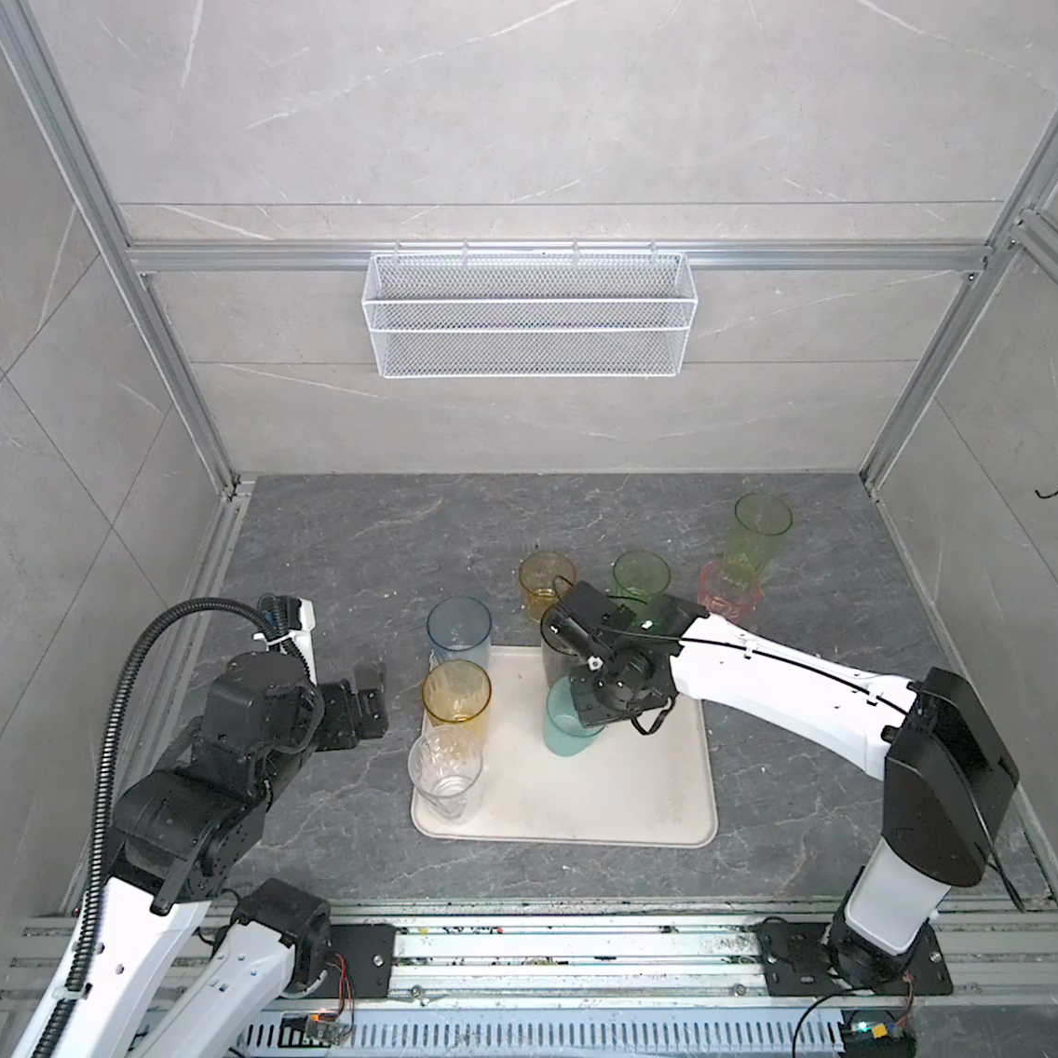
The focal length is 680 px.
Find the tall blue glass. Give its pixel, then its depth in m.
(460, 619), 0.874 m
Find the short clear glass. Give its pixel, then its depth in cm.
(444, 777), 87.8 cm
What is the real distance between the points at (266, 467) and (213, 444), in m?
0.106
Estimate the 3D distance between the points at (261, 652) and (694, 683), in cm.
35.3
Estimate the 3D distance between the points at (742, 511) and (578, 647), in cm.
44.4
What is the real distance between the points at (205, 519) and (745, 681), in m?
1.033
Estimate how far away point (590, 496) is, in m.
1.211
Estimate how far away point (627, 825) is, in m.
0.845
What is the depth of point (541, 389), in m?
1.130
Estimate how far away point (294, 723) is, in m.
0.521
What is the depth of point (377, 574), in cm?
110.0
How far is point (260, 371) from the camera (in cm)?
109.7
